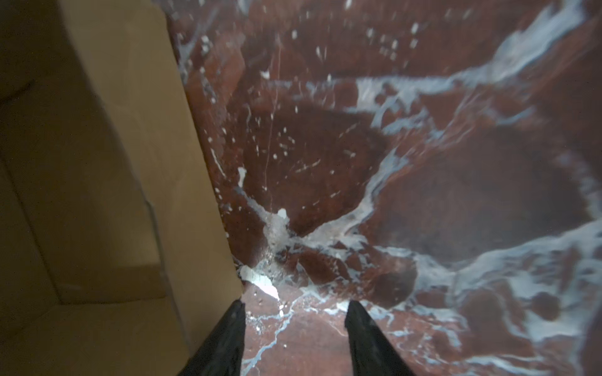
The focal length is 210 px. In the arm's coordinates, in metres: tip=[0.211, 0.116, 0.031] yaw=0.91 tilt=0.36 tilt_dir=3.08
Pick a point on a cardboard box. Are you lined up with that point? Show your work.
Cardboard box: at (120, 284)
Where the gripper would land: (304, 278)
Gap right in the image ≈ -0.125 m
Gap up in the image ≈ -0.019 m
Image right, in the arm's axes = (cos(yaw), sin(yaw)) = (cos(0.91), sin(0.91)) = (0.614, 0.790)
Image up, in the arm's axes = (-sin(yaw), cos(yaw)) = (-0.790, 0.614)
Move = gap right × image right + gap up × image up = -0.125 × (0.614, 0.790) + (-0.019) × (-0.790, 0.614) = (-0.062, -0.110) m
New position = tip + move = (0.211, 0.116) + (-0.062, -0.110) = (0.149, 0.006) m
Length of the move = √((-0.062)² + (-0.110)²) = 0.126 m
Lined up (within 0.02 m)? 0.126 ≥ 0.02, so no
